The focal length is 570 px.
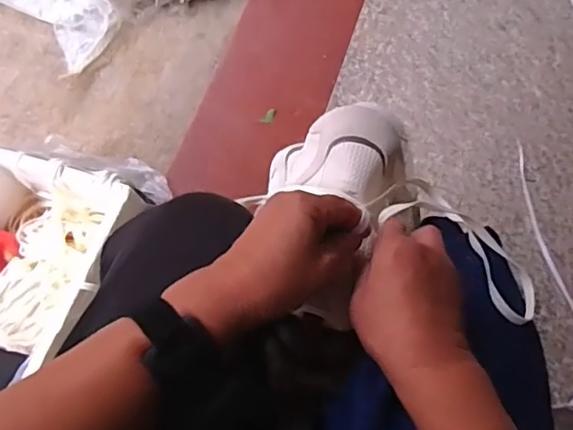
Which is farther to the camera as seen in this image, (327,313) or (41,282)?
(41,282)

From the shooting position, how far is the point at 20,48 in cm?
115.9

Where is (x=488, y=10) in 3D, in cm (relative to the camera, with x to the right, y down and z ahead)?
(39.7, -40.0, 106.2)

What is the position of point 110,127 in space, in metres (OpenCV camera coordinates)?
(-0.311, -0.159, 1.015)

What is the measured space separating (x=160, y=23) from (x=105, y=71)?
0.472 ft

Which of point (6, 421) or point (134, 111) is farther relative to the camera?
point (134, 111)

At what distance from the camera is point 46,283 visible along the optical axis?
790mm

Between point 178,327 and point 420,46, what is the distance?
85.3cm

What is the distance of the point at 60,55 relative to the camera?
1.084 m

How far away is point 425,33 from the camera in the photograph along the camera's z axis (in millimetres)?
1043

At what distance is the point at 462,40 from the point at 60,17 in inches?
30.55

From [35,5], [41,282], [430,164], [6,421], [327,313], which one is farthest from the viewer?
[35,5]

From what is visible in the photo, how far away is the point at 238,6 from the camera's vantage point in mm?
1079

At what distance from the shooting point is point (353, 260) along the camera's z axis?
1.393ft

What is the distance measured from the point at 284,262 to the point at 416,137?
673 millimetres

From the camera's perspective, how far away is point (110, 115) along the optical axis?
3.361ft

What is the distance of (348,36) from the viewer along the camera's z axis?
104.3cm

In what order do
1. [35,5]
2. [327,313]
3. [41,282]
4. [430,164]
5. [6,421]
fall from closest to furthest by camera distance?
[6,421], [327,313], [41,282], [430,164], [35,5]

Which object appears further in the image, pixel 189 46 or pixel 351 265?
pixel 189 46

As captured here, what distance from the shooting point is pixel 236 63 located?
1.009 metres

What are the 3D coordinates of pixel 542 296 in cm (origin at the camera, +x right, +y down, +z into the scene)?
(39.6, 12.2, 88.5)

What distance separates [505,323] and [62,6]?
1007 mm

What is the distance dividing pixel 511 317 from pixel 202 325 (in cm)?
24.0
